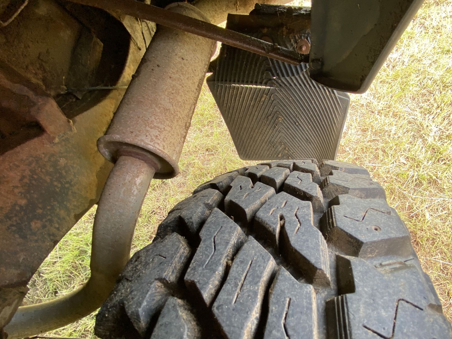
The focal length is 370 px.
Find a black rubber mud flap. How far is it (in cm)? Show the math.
Pixel: (276, 93)
Endpoints: (246, 16), (302, 157)
Apparent size = √((302 − 246)² + (157 − 16)²) = 152 px
Physical size ≈ 29.0 cm
Depth = focal length × physical size ÷ apparent size = 370 × 29.0 ÷ 152 = 70.6 cm
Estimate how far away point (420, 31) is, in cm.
103.9
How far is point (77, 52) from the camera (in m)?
0.533
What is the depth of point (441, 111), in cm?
90.7
